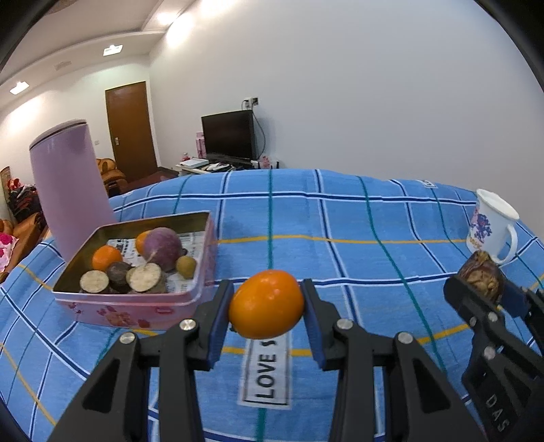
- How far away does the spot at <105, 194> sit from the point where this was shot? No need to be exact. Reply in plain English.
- The spot at <105, 194> sits about 282 mm away.
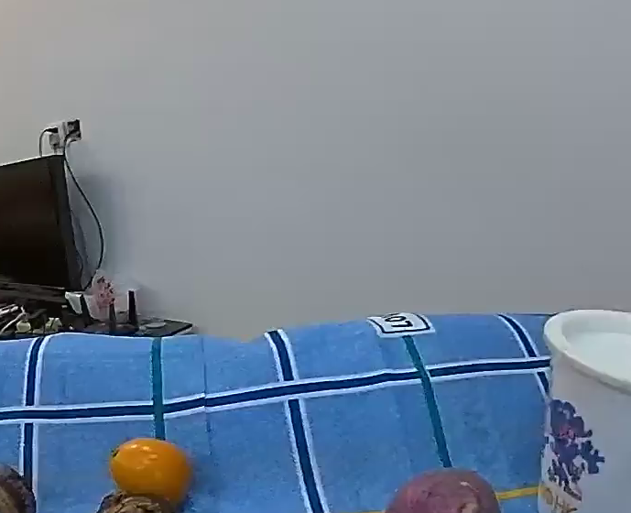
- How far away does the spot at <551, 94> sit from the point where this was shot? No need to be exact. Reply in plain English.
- The spot at <551, 94> sits about 1061 mm away.
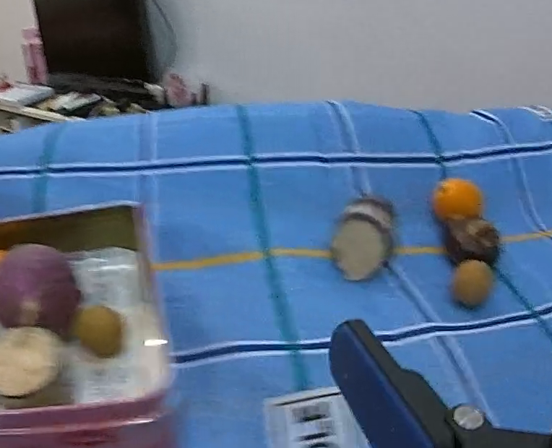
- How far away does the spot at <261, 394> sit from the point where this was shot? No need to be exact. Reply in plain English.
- The spot at <261, 394> sits about 194 mm away.
